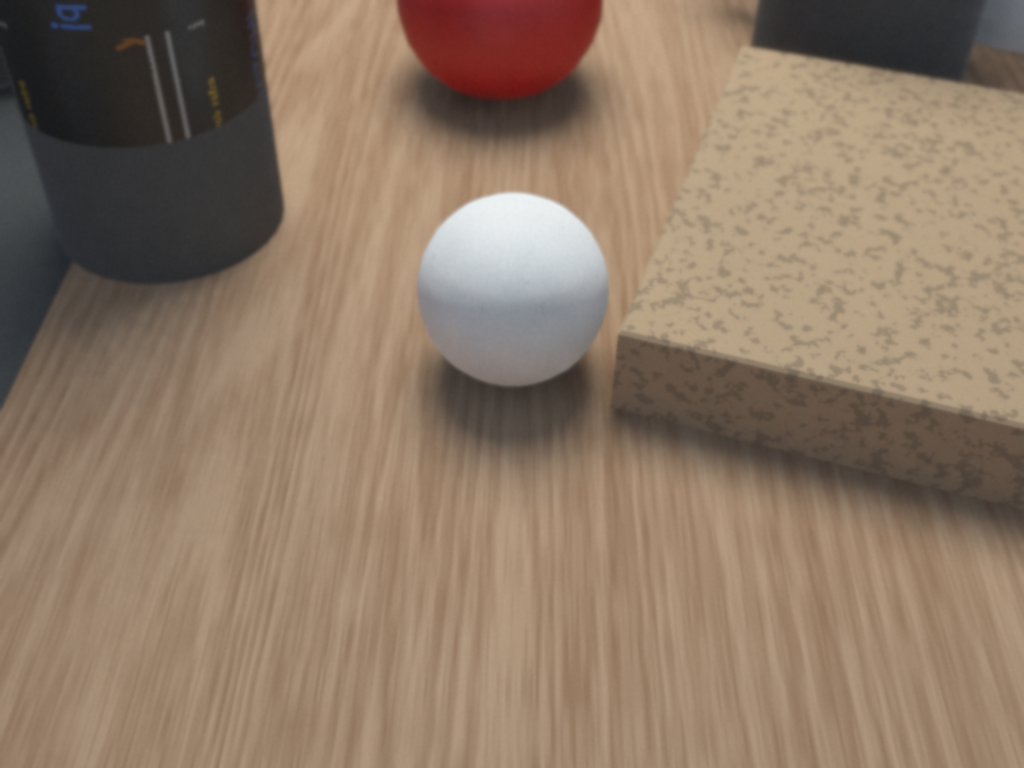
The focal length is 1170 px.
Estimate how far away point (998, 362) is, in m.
0.245
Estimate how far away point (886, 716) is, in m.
0.211
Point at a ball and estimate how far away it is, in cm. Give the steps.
Location: (513, 289)
Edges: (470, 375), (555, 204)
Apparent size = sqrt((555 - 470)^2 + (375 - 204)^2) = 191 px
Actual size ≈ 4.1 cm
Depth = focal length * actual size / apparent size = 1170 * 4.1 / 191 = 25.1 cm
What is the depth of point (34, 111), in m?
0.269
